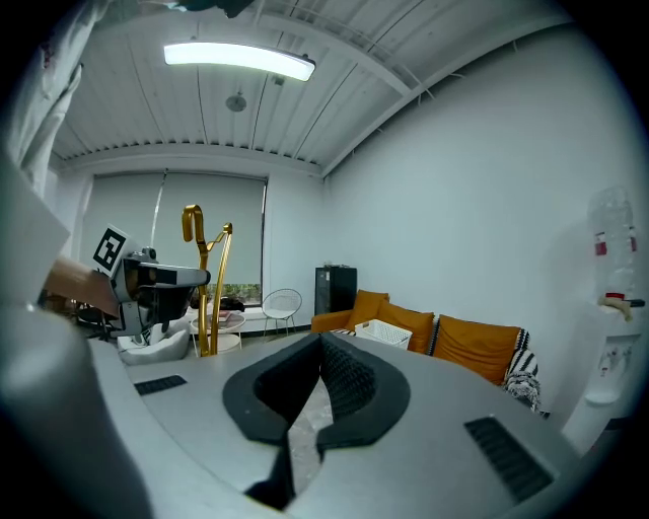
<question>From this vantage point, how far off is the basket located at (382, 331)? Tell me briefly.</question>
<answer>In camera coordinates, the basket located at (382, 331) has a depth of 1.12m.</answer>
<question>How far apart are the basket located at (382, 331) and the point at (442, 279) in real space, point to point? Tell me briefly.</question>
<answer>The basket located at (382, 331) and the point at (442, 279) sit about 0.63m from each other.</answer>
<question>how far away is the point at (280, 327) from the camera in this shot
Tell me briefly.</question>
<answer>From the lens, the point at (280, 327) is about 2.15m away.</answer>
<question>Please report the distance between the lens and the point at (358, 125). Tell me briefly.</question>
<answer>In camera coordinates, the point at (358, 125) has a depth of 1.60m.</answer>
